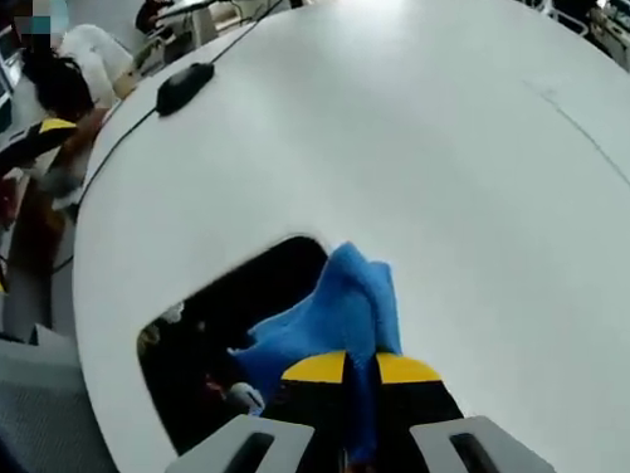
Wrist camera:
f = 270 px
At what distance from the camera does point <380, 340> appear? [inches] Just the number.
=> 4.4
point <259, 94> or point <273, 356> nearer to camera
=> point <273, 356>
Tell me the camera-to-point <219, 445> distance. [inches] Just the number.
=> 1.9
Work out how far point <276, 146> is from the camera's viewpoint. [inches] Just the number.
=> 8.2
